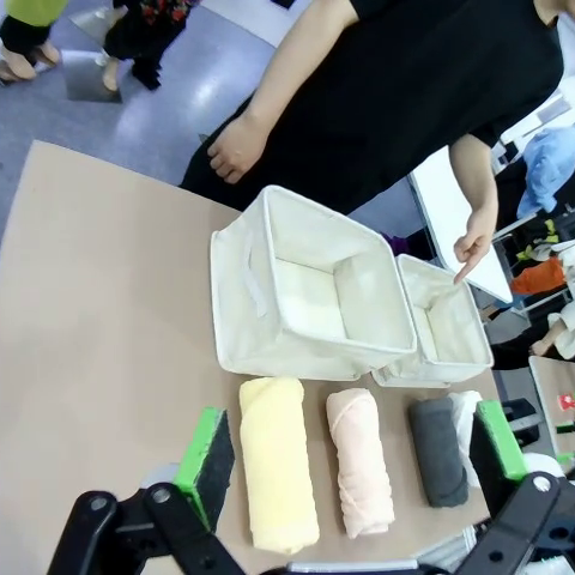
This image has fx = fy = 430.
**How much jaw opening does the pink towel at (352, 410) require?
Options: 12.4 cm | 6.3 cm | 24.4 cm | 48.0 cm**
6.3 cm

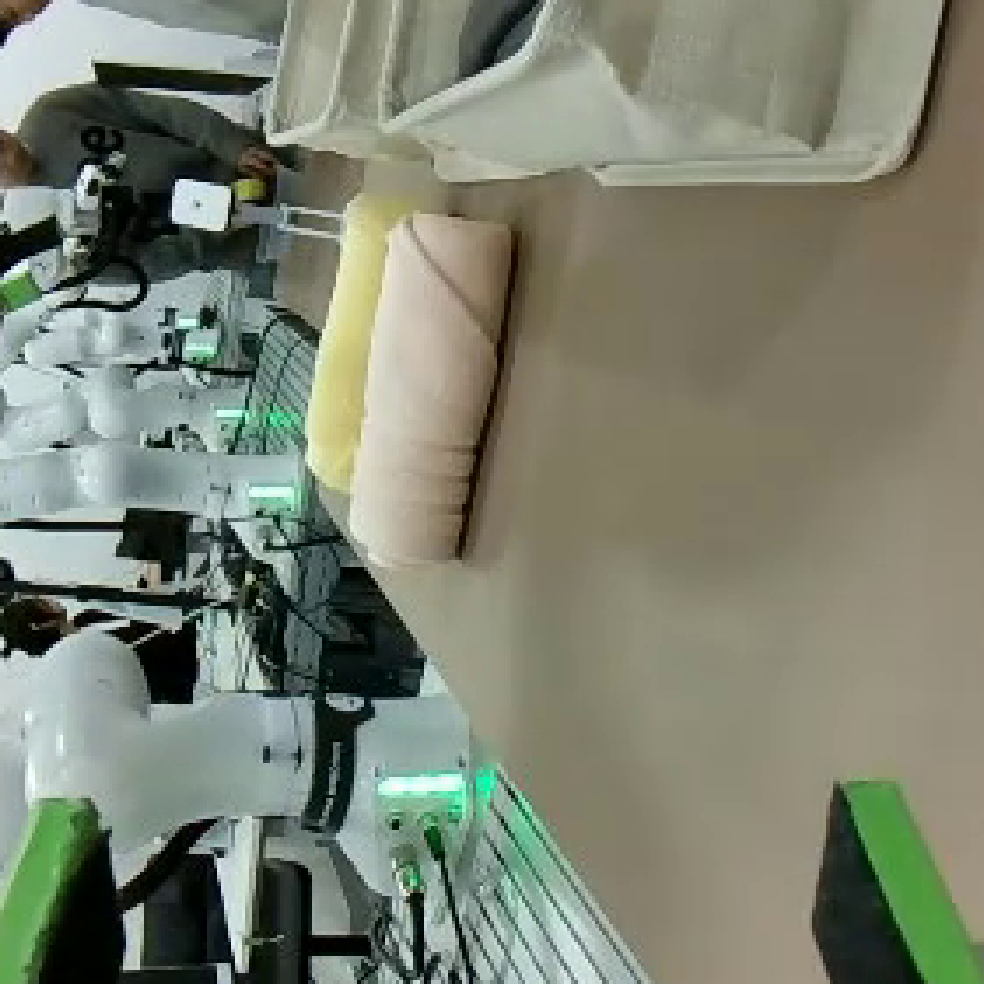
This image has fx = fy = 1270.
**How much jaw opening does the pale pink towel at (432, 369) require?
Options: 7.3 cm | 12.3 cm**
7.3 cm

